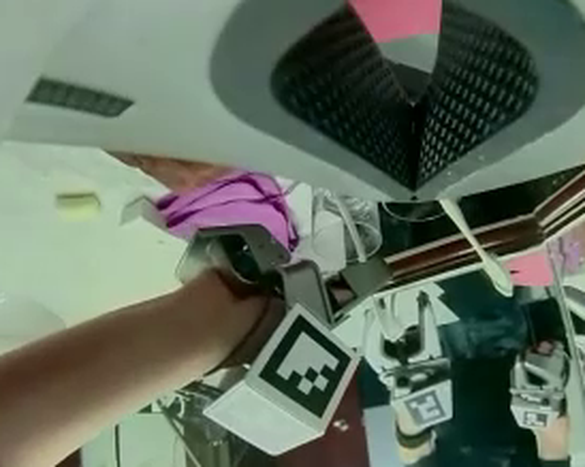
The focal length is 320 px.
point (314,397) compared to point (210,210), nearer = point (314,397)
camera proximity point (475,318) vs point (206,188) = point (206,188)
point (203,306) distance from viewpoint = 234 millimeters
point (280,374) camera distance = 190 millimeters
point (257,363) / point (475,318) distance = 860 millimeters
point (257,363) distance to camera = 188 millimeters
